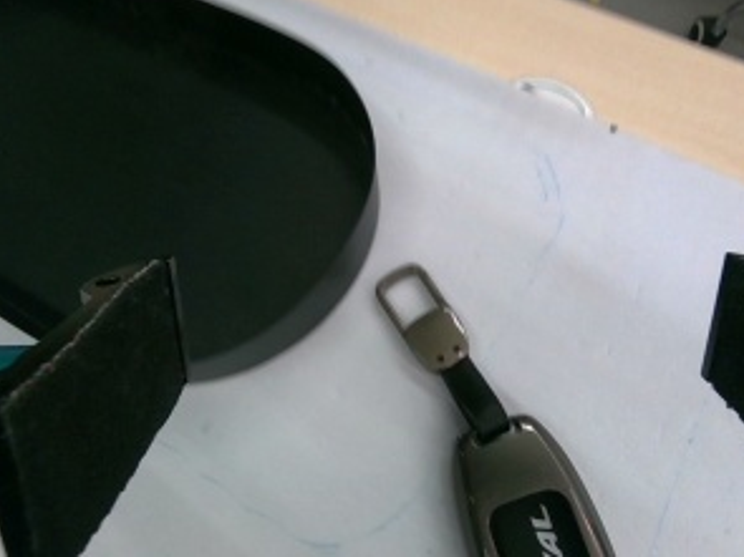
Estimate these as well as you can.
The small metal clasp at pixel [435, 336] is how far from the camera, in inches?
Around 7.8 inches
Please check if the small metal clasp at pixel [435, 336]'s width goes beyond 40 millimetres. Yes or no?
No
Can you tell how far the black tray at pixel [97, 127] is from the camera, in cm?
Around 25.5 centimetres
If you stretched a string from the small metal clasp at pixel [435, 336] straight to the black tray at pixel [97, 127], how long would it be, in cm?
Around 18.6 centimetres
